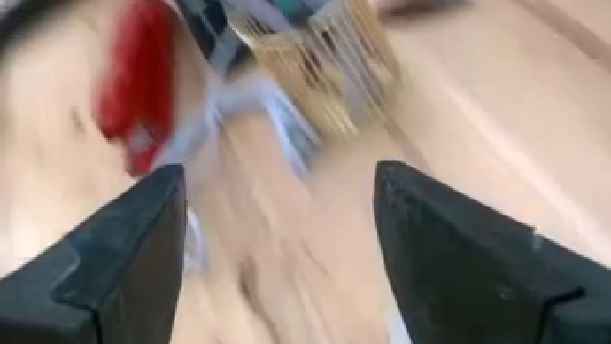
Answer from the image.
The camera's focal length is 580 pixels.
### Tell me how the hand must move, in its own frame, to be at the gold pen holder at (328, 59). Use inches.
right: 1.7, down: 1.7, forward: 9.0

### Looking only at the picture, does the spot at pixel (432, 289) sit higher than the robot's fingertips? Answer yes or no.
no

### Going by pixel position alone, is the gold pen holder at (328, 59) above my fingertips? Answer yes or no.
yes

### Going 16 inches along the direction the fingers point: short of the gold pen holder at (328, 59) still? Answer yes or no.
no

